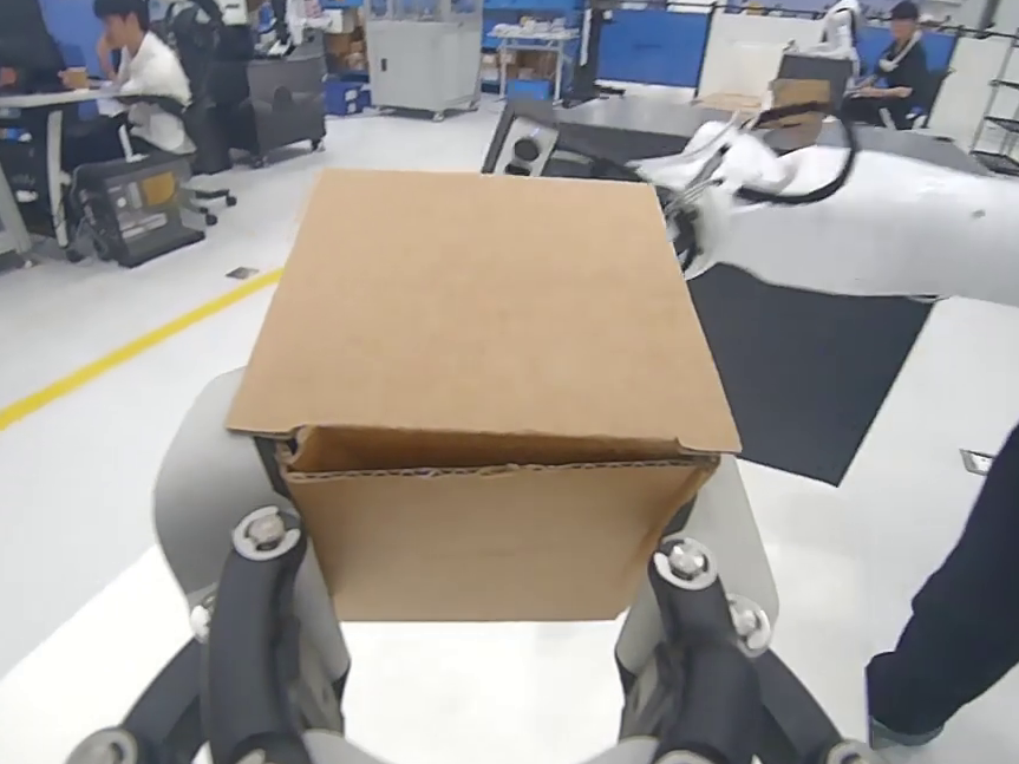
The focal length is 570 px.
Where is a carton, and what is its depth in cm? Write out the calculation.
Location: (471, 354)
Edges: (234, 396), (724, 396)
Size in the image = 724 - 234 = 490 px
True size ≈ 8.7 cm
Distance from the camera = focal length × true size / size in the image = 570 × 8.7 / 490 = 10.1 cm
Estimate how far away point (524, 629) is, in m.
0.456
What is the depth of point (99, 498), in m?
1.413
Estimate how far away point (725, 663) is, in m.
0.077
